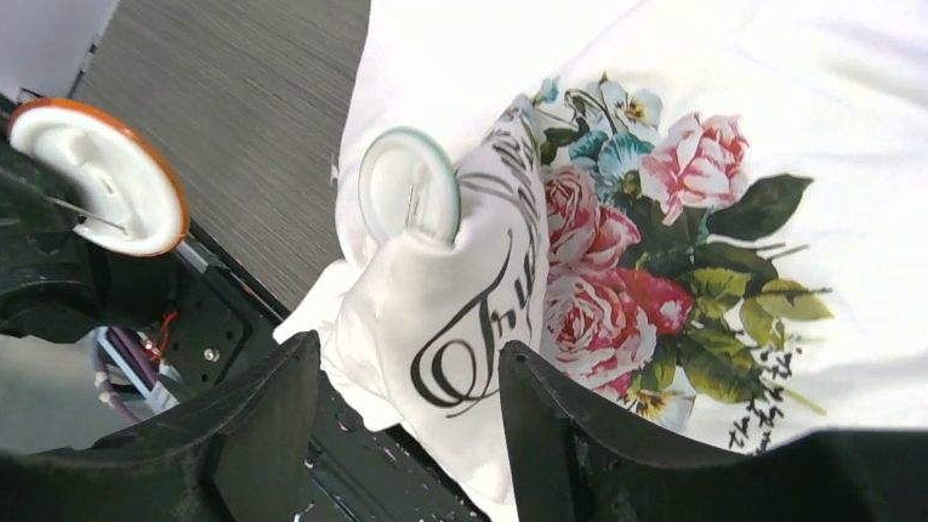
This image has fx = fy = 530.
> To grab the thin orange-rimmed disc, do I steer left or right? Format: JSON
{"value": "left"}
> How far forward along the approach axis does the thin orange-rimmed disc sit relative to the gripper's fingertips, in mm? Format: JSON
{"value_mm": 20}
